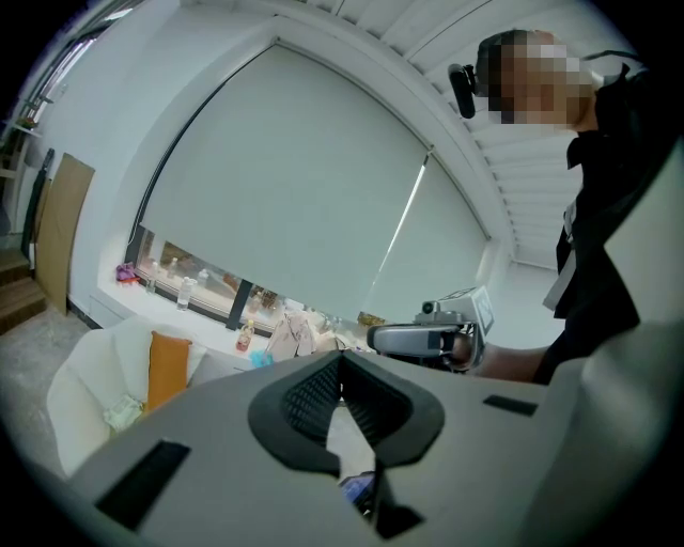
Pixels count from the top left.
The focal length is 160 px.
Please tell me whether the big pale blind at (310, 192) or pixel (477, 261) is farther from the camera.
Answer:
Probably pixel (477, 261).
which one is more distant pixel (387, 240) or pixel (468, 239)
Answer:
Pixel (468, 239), it's more distant.
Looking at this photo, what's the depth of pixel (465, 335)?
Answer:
Roughly 6.4 inches from the viewpoint.
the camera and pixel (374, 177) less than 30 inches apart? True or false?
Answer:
False
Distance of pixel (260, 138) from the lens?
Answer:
The camera is 31.6 inches from pixel (260, 138).
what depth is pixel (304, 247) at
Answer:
The depth is 40.9 inches.
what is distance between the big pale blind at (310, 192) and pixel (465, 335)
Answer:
42.8 inches or so.
